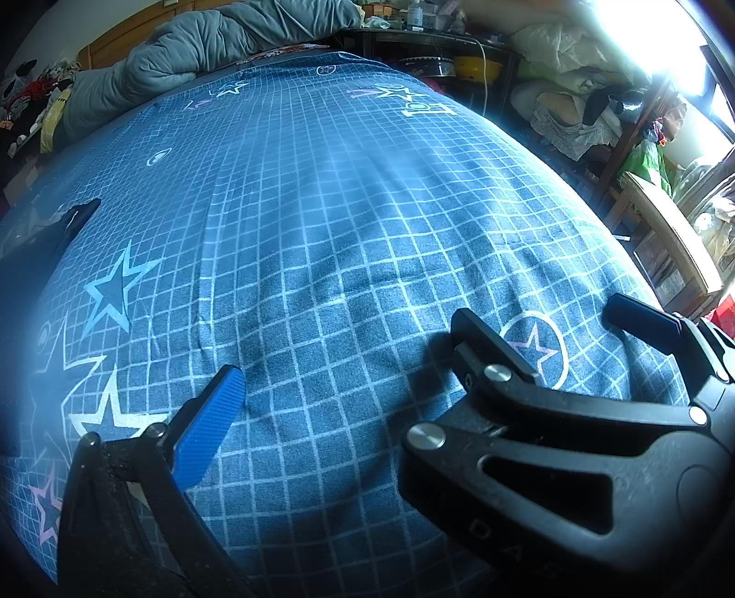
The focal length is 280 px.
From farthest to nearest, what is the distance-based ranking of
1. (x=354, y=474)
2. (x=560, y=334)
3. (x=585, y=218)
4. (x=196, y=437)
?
(x=585, y=218), (x=560, y=334), (x=354, y=474), (x=196, y=437)

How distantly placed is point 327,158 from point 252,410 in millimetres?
220

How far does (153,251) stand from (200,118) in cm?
37.8

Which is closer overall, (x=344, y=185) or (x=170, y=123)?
(x=344, y=185)

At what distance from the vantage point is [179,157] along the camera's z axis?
299mm

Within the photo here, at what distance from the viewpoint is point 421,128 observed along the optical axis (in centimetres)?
27.9

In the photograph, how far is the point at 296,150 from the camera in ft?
0.848

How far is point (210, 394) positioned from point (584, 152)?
128.3 cm

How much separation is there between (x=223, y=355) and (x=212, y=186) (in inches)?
7.02

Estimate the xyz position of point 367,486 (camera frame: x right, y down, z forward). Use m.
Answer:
(0.003, 0.087, 0.106)

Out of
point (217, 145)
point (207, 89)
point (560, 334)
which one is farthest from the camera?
point (207, 89)

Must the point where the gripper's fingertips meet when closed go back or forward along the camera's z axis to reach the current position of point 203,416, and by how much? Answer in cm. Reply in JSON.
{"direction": "back", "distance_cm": 4.9}

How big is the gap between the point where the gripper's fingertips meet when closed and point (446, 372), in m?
0.043

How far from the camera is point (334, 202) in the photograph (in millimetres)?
204

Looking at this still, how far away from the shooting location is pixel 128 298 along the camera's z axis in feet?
0.535

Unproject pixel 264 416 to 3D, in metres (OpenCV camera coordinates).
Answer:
(-0.048, 0.061, 0.125)

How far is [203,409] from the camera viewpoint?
0.274 ft

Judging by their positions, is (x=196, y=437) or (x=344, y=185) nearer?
(x=196, y=437)

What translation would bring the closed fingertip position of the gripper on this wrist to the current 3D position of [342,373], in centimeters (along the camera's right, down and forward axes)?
(-0.9, 0.4, 0.5)

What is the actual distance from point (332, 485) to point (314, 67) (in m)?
0.787

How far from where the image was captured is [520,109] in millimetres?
991

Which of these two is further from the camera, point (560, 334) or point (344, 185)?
point (344, 185)

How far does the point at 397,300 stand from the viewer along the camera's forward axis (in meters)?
0.155

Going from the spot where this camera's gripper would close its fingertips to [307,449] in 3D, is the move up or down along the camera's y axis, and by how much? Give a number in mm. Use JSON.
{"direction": "down", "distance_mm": 38}

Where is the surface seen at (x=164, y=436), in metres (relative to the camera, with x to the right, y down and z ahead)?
(-0.063, 0.045, 0.065)

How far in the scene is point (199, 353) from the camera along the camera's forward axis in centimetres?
14.3
